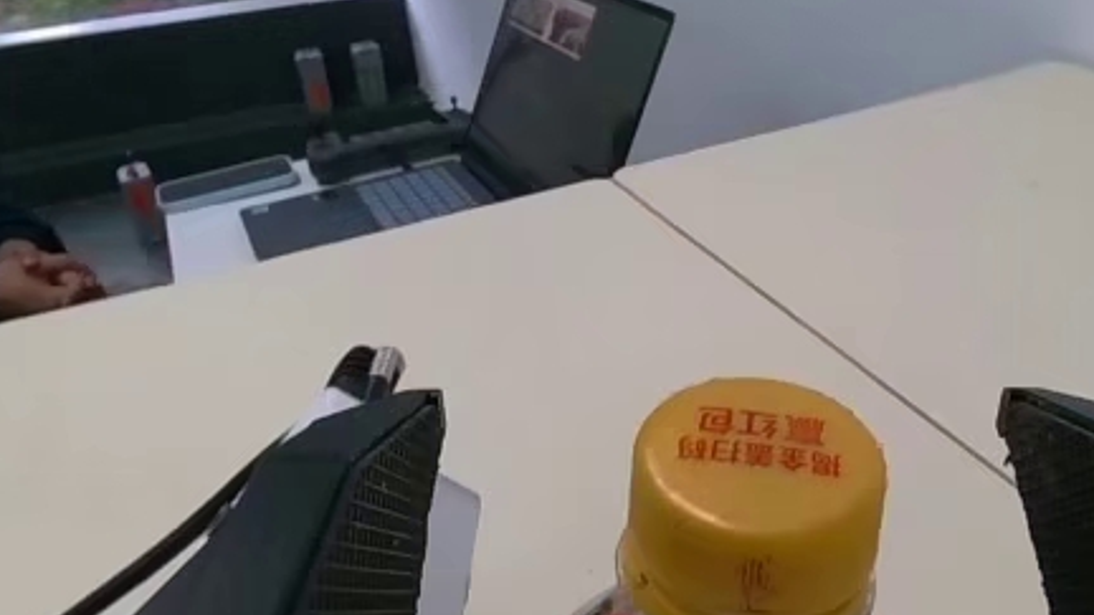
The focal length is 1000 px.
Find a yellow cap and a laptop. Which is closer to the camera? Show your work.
Yellow cap: at (760, 479), depth ~ 8.6 cm
Laptop: at (573, 59), depth ~ 93.5 cm
Comparison: 8.6 < 93.5
Answer: yellow cap
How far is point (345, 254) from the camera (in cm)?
58.2
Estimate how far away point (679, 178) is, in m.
0.655
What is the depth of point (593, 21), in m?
0.915
